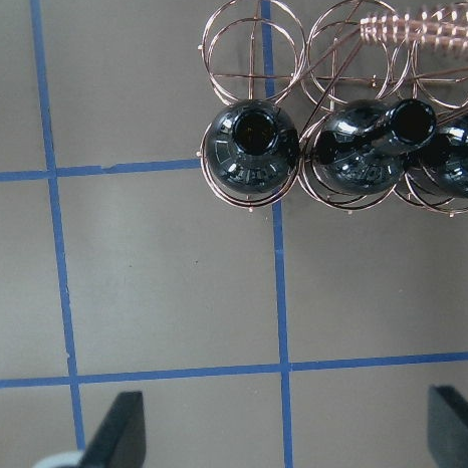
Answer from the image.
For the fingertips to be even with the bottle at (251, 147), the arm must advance 4.0 inches.
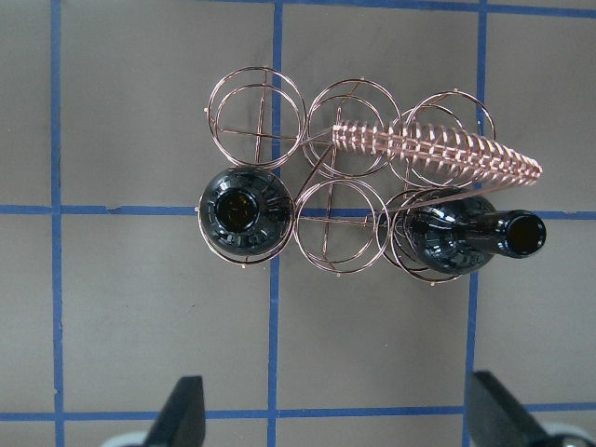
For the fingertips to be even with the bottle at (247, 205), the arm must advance 3.4 inches.
